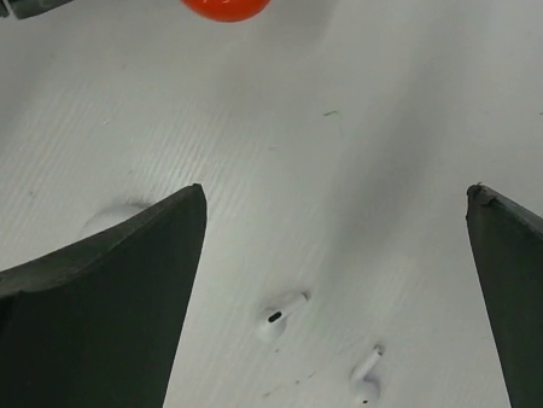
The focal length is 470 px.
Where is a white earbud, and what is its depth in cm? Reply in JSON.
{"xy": [273, 321], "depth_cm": 25.3}
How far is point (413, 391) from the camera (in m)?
0.26
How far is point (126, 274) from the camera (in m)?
0.09
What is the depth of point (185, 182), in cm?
26.8
